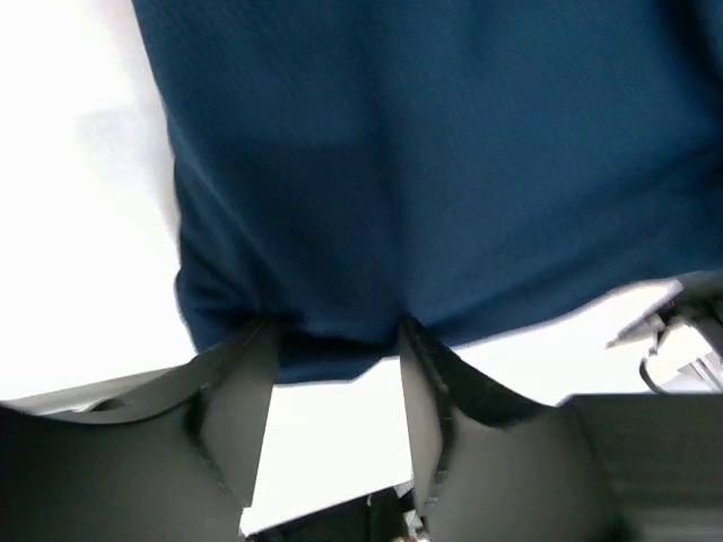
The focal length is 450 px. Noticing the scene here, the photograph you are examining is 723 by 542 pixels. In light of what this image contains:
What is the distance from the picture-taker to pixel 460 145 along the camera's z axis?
0.405 feet

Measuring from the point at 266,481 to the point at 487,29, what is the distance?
44.1 cm

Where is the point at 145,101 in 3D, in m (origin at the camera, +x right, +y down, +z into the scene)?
(-0.048, -0.041, 0.102)

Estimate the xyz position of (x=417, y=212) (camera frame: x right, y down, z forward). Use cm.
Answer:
(2.0, -1.9, 13.5)

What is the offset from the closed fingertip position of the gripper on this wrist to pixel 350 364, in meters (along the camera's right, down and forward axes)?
(0.005, 0.017, 0.018)

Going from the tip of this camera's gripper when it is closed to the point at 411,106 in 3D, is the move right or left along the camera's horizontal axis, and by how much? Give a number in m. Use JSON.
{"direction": "right", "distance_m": 0.020}

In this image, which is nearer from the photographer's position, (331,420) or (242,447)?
(242,447)

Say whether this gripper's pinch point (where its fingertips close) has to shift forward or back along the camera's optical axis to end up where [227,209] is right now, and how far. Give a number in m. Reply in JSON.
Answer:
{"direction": "back", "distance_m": 0.033}

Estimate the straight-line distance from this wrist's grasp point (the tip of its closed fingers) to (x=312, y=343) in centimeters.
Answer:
1.6

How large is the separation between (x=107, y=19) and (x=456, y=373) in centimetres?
10.0

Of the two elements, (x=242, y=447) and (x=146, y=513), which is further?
(x=242, y=447)

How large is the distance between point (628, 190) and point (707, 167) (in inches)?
1.45

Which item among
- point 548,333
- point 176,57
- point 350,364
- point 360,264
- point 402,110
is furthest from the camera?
point 548,333

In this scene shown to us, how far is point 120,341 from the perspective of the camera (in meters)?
0.177

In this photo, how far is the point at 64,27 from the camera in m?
0.086

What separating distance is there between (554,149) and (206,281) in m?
0.118

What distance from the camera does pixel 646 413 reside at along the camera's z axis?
33mm

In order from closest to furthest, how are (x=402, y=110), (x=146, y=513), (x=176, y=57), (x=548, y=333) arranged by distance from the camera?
(x=146, y=513) < (x=176, y=57) < (x=402, y=110) < (x=548, y=333)

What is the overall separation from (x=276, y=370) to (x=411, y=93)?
0.308 ft

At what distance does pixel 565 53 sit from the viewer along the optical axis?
11.4cm

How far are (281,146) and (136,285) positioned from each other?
8.0cm

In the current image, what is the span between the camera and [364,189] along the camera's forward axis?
12.5 centimetres

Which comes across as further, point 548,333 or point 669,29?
point 548,333

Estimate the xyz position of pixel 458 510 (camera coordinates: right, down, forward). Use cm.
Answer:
(1.6, 3.7, 6.9)

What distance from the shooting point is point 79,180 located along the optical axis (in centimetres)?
11.3

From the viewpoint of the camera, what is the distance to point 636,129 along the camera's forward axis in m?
0.146

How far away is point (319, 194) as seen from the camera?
12.1 cm
